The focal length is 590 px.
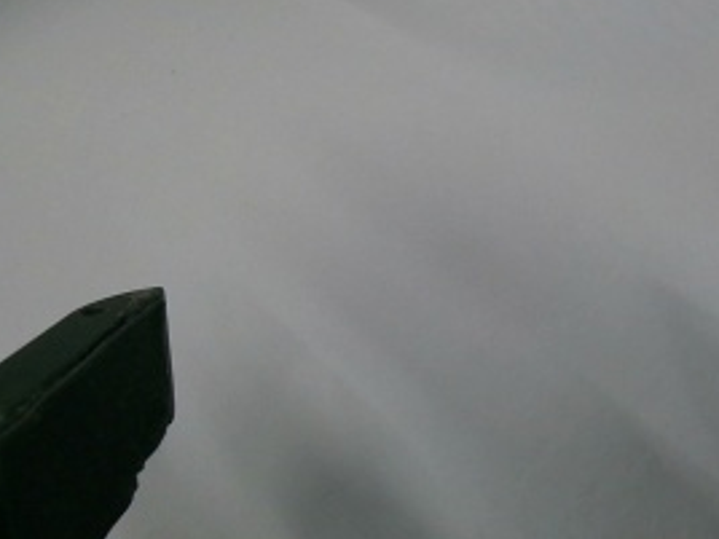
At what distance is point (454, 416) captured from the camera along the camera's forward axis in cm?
11.6

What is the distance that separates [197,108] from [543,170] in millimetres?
104

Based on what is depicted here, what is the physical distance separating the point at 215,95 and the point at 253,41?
2.6 cm

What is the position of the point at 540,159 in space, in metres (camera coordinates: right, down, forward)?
(0.047, -0.029, 0.149)

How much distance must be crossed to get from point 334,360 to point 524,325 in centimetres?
4.2

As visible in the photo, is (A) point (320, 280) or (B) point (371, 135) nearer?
(A) point (320, 280)

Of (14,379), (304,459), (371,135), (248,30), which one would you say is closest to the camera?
(14,379)

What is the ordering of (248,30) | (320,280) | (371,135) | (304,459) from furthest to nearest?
(248,30) > (371,135) > (320,280) > (304,459)

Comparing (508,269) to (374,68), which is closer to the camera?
(508,269)

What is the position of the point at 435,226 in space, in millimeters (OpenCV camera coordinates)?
(19, -11, 142)

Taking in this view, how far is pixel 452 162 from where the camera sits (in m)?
0.153

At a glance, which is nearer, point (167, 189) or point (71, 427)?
point (71, 427)

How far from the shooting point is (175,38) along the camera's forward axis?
20.0 cm

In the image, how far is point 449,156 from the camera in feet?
0.504

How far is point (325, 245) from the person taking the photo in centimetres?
14.4

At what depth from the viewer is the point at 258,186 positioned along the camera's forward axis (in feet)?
0.518

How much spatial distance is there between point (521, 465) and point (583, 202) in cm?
6.6

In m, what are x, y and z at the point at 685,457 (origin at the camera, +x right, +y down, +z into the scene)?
(0.061, 0.035, 0.105)

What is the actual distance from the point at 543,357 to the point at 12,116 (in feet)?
0.581

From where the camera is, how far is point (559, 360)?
0.389 ft

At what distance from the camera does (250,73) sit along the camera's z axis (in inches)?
7.26

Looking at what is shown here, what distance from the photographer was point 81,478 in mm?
66

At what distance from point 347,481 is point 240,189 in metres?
0.083
